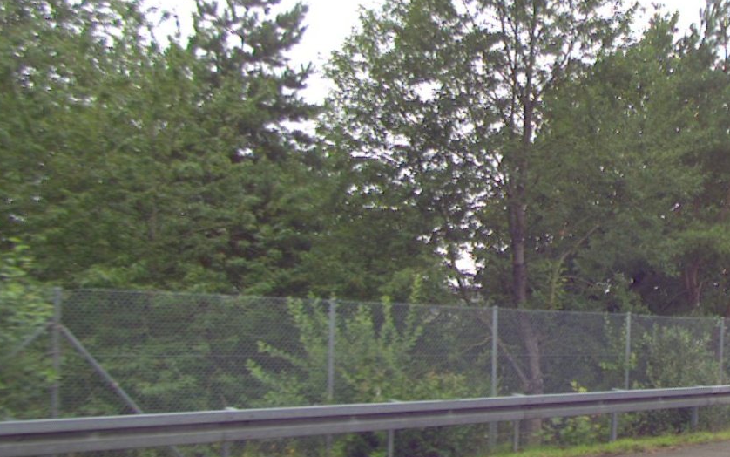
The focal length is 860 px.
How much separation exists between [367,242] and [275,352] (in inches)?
218

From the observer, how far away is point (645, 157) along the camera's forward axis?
1637 cm

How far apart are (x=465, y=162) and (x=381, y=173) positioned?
5.45ft

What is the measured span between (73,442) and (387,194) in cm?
1104

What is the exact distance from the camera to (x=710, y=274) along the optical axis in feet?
70.8

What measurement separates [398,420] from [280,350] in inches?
61.4

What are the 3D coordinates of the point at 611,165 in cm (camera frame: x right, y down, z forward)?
(519, -131, 1789)

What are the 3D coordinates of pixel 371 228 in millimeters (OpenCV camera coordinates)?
(182, 9, 18316)

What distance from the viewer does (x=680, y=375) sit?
13864mm

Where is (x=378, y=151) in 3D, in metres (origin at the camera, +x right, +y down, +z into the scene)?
(0.28, -1.29, 15.64)

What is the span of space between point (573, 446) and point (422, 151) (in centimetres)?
575

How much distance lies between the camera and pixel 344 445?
34.3 ft

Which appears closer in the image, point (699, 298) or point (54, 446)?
point (54, 446)

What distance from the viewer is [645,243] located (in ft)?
65.4

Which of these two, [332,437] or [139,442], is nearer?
[139,442]

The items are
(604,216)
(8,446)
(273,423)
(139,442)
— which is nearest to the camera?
(8,446)

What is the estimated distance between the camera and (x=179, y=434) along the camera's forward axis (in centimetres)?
850

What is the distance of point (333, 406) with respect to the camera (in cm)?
930

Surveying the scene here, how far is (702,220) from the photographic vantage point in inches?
818

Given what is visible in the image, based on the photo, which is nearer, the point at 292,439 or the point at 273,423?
the point at 273,423

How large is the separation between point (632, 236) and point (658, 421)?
5021 millimetres

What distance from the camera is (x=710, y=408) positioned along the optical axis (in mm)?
13863

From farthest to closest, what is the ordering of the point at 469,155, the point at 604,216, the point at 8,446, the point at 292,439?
the point at 604,216 > the point at 469,155 > the point at 292,439 > the point at 8,446
